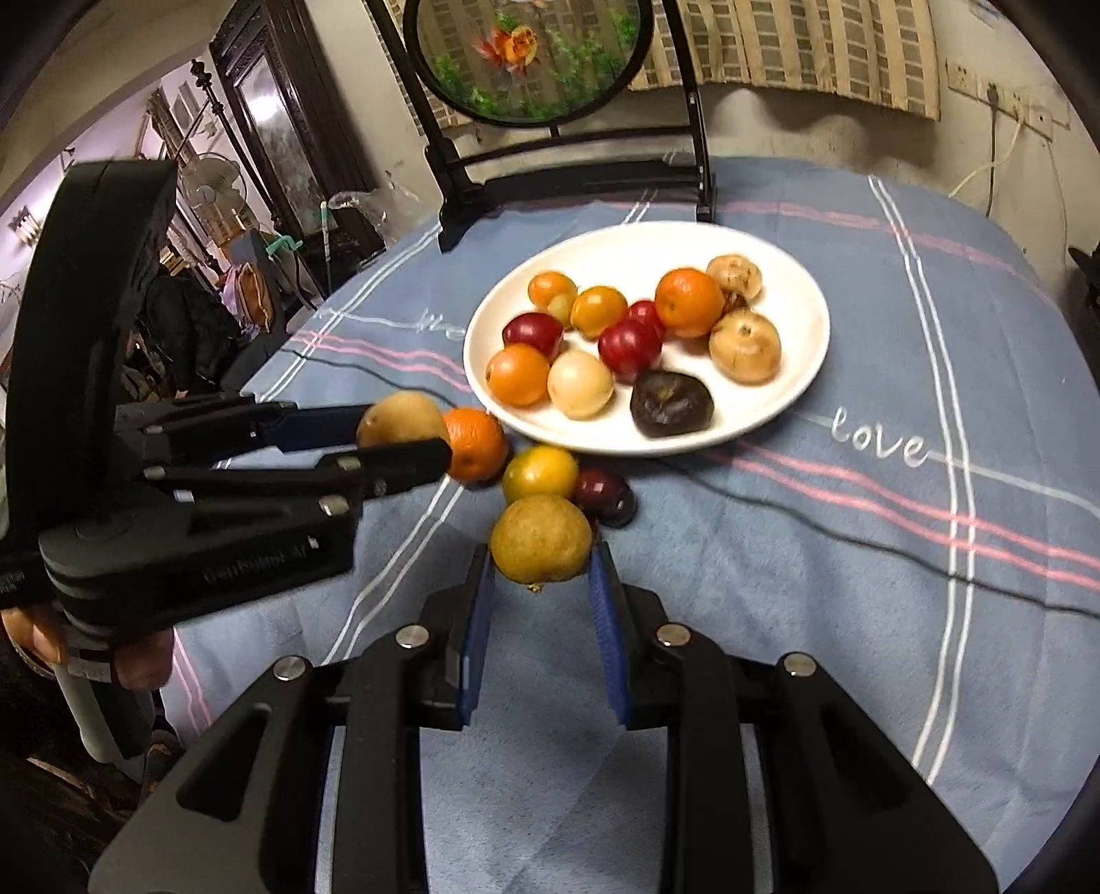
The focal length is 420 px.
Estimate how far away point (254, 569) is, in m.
0.071
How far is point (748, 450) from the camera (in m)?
0.215
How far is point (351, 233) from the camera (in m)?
1.349
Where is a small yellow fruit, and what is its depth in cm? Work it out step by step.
Position in the image: (542, 538)
Opposite edges: (490, 551), (591, 527)
Span in the image = √((591 - 490)² + (551 - 527)²) = 104 px
Actual span ≈ 2.9 cm
Depth = focal length · actual span / span in the image = 420 · 2.9 / 104 = 11.7 cm
